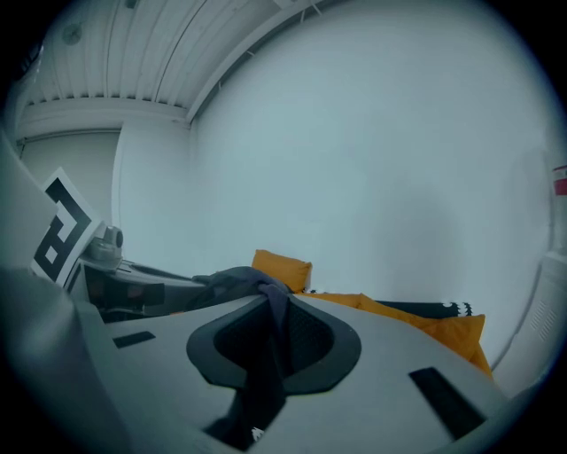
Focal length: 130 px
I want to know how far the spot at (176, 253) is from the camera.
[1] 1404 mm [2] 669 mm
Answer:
[1]
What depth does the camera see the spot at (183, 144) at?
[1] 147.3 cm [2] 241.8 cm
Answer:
[1]
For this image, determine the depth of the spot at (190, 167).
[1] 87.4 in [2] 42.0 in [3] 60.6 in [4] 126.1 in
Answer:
[3]
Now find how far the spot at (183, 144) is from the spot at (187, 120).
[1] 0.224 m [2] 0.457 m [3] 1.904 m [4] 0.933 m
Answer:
[2]
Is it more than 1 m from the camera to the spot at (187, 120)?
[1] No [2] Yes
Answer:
[2]
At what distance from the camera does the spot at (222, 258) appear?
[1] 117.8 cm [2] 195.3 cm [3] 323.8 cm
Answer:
[1]
